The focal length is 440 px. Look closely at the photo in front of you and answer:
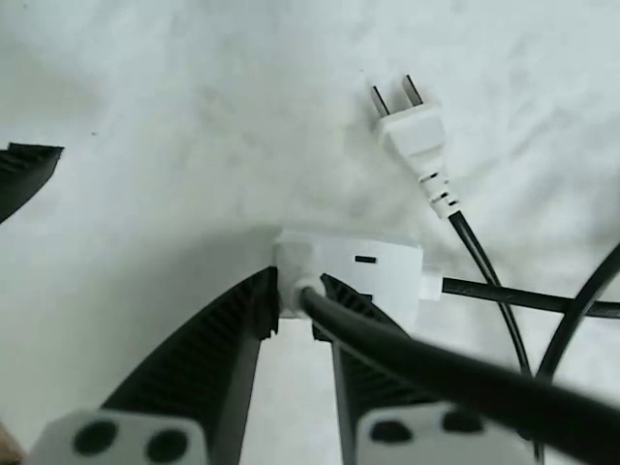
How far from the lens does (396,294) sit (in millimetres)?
143

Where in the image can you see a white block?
(358, 271)

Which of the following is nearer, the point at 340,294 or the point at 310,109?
the point at 340,294

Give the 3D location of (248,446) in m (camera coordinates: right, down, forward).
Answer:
(-0.020, 0.079, 0.158)

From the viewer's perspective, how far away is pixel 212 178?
6.28 inches

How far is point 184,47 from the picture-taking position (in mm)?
163

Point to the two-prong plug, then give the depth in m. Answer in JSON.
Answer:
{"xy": [412, 131], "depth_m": 0.151}

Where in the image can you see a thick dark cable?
(436, 373)

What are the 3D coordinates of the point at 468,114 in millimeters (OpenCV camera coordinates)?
(58, -39, 156)

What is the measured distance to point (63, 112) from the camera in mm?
162

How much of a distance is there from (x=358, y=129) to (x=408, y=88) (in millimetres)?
22

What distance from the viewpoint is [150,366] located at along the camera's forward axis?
9.2cm

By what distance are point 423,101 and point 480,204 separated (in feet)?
0.137

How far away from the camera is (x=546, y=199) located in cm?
15.4

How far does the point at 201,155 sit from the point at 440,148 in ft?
0.278

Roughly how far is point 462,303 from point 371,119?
7.3cm

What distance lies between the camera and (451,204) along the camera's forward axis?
150mm

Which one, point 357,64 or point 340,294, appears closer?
point 340,294

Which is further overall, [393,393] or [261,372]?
[261,372]

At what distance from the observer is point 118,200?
0.524 ft
